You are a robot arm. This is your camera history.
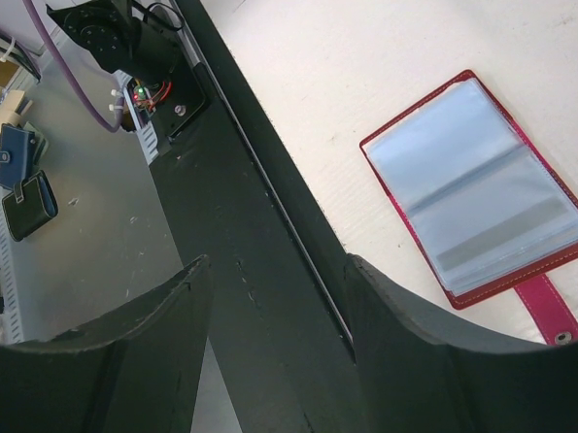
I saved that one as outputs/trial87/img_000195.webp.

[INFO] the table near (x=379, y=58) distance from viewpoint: 340 mm
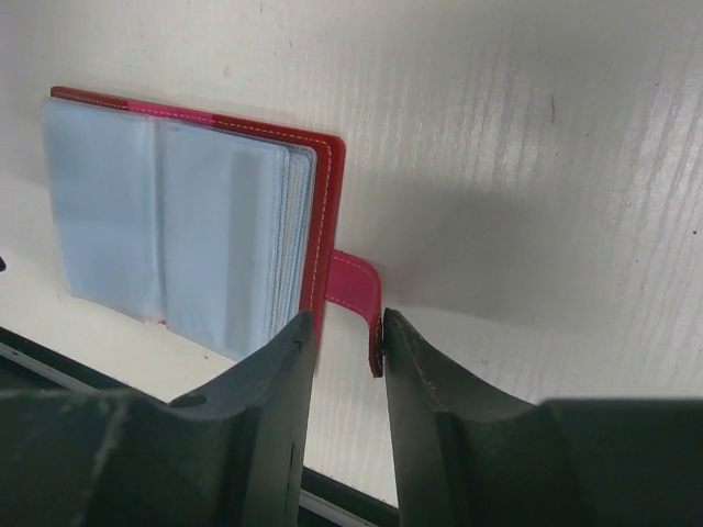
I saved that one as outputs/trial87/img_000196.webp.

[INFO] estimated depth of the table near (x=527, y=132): 123 mm
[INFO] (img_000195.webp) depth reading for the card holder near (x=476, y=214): 270 mm
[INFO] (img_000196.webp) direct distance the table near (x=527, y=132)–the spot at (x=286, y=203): 84 mm
